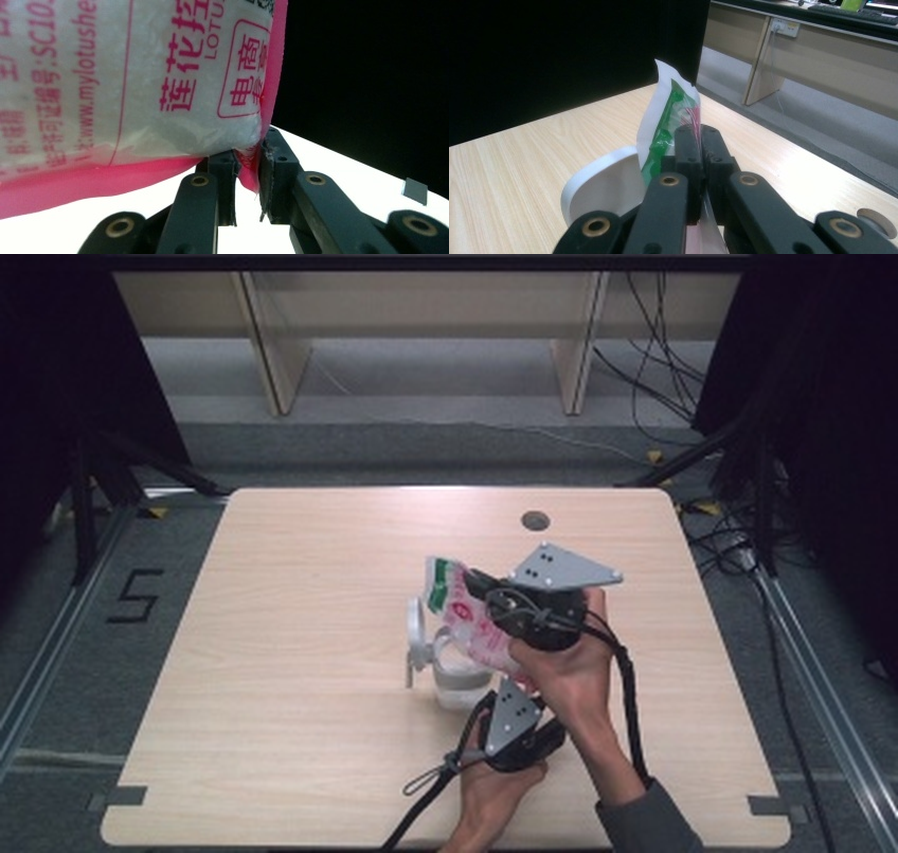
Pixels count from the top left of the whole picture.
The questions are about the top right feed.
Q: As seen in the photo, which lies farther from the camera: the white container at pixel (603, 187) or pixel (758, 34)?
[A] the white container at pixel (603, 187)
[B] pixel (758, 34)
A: [B] pixel (758, 34)
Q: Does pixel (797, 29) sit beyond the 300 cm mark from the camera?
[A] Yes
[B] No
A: [B] No
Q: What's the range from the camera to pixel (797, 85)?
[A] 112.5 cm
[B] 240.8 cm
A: [B] 240.8 cm
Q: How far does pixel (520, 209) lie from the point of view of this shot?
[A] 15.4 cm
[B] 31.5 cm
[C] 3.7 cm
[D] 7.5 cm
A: [B] 31.5 cm
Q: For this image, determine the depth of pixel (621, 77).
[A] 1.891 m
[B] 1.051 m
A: [B] 1.051 m
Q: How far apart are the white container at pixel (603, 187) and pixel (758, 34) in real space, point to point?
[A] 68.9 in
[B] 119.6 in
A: [A] 68.9 in
